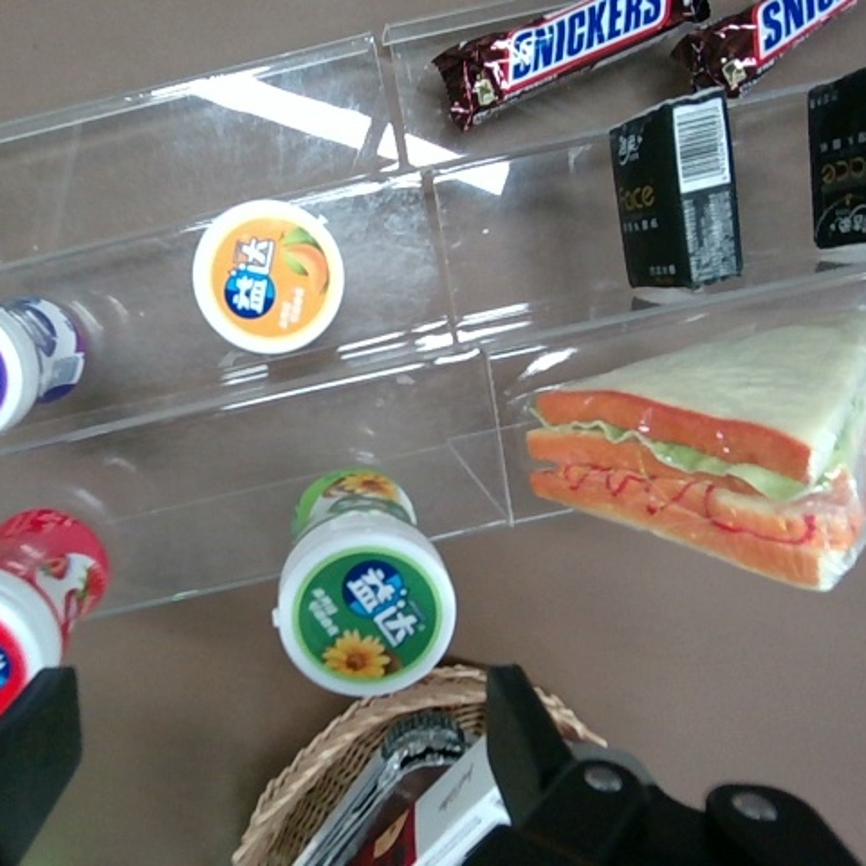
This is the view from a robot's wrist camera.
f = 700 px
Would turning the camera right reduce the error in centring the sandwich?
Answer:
yes
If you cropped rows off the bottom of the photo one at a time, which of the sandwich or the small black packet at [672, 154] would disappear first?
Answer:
the sandwich
